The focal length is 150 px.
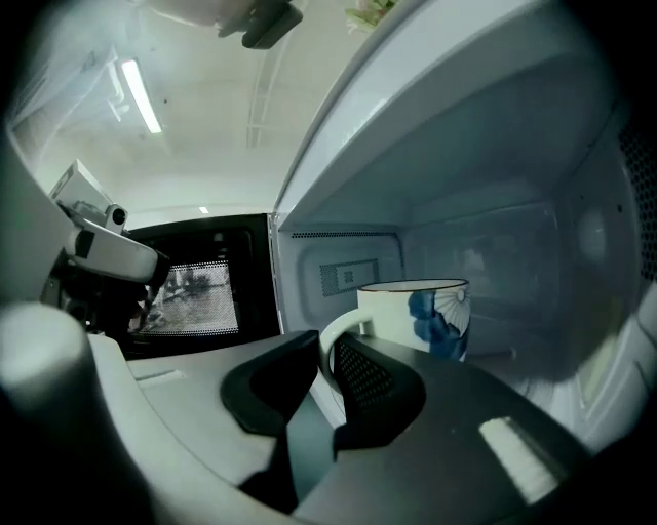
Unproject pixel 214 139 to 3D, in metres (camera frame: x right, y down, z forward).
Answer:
(-2.238, -2.275, 2.147)

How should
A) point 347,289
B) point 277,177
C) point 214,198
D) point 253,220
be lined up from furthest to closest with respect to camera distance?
point 277,177 → point 214,198 → point 347,289 → point 253,220

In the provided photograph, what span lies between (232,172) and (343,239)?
3.419 meters

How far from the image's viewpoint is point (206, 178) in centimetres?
231.9

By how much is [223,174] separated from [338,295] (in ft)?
11.383

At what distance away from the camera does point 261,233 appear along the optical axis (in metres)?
0.205

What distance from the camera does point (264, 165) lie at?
110.74 inches

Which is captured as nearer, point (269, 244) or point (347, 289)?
point (269, 244)

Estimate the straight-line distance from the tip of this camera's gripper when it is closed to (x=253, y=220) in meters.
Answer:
0.171

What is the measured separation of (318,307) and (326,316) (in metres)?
0.022

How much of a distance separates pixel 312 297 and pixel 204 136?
368.4 centimetres

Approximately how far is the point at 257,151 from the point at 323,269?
12.072 feet

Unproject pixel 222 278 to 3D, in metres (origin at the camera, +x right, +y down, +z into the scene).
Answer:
(-0.154, 0.031, 0.196)

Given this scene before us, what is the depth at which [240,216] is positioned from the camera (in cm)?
19.3

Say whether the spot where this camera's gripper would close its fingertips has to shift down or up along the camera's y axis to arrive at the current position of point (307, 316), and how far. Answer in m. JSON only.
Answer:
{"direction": "down", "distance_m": 0.037}

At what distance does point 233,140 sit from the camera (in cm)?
234.2

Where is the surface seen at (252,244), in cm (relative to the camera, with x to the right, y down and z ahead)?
(-10.8, -1.8, 20.2)

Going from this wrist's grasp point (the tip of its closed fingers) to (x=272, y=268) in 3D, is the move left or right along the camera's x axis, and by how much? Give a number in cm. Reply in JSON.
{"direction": "left", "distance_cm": 7.3}

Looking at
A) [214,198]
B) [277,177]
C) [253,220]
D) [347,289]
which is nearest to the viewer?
[253,220]

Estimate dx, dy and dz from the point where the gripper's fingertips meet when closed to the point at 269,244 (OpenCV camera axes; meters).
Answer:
(-0.077, -0.071, 0.100)

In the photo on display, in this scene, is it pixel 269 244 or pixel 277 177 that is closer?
pixel 269 244

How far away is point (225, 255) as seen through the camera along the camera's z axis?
7.62 inches

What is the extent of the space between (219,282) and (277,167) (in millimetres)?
3486

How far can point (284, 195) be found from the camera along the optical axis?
0.503ft

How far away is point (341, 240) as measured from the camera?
25.5 cm

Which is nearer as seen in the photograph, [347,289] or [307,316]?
[307,316]

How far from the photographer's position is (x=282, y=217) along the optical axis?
0.174 m
